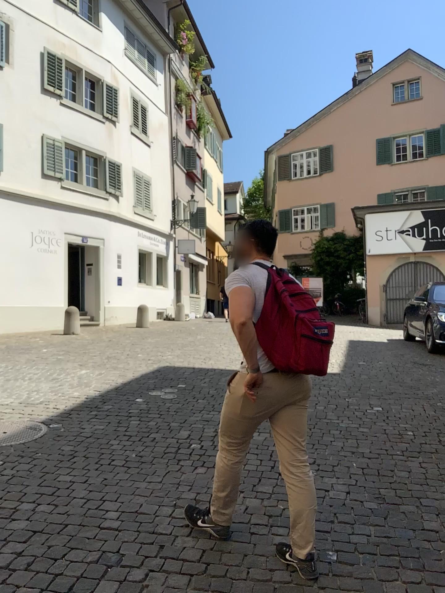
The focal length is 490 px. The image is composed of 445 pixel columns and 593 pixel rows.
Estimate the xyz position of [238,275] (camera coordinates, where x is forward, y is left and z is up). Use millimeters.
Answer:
(2416, -75, 93)

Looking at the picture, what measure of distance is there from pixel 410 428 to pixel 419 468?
917 millimetres

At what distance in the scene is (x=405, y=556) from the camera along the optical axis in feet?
8.21

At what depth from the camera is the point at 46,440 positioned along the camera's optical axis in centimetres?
421

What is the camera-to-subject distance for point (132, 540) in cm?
267

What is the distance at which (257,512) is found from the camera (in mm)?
2980

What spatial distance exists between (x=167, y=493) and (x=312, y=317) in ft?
5.49

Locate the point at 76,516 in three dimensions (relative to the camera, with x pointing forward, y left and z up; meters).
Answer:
(2.92, 0.87, -1.31)

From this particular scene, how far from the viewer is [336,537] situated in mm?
2680

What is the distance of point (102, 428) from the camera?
178 inches

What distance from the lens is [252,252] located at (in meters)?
2.47

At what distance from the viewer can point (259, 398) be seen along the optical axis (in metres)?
2.39

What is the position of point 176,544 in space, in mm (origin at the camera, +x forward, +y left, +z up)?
(2617, 250, -1322)

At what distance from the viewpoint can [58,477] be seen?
3479 millimetres

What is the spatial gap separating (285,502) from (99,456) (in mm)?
1533

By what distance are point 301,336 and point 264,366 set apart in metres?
0.23
